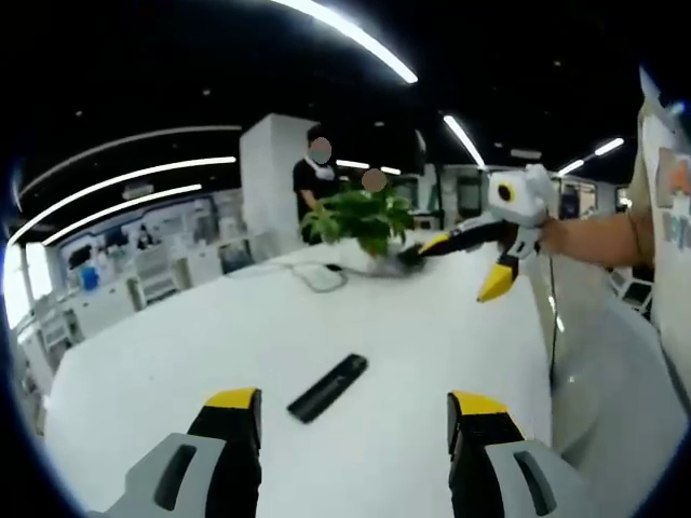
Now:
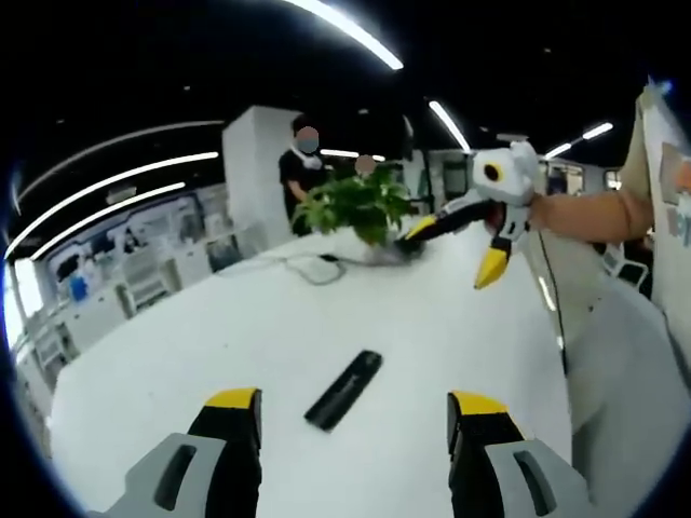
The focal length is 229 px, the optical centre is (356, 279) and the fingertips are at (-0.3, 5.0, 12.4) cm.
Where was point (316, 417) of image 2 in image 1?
[298, 410]
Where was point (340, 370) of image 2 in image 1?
[326, 371]
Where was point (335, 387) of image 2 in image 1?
[320, 386]
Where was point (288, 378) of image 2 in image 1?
[279, 374]
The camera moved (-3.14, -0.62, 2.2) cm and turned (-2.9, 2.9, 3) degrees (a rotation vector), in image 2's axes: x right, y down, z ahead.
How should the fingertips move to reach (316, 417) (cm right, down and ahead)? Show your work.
Match in image 1: (298, 410)
Lens distortion: too large to triangulate
Estimated depth ≈ 24.2 cm
Right of the camera ≈ -4.9 cm
Down from the camera ≈ 16.9 cm
From the fingertips = (right, down, depth) - fingertips = (-4.9, 16.9, 24.2) - (-0.3, 5.0, 12.4) = (-4.6, 11.9, 11.8) cm
Between the fingers? no
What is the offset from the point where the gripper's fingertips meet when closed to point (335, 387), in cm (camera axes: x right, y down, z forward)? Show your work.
Match in image 1: (320, 386)
Lens distortion: too large to triangulate
Estimated depth ≈ 28.7 cm
Right of the camera ≈ -2.8 cm
Down from the camera ≈ 14.8 cm
From the fingertips = (right, down, depth) - fingertips = (-2.8, 14.8, 28.7) - (-0.3, 5.0, 12.4) = (-2.5, 9.8, 16.3) cm
Between the fingers? no
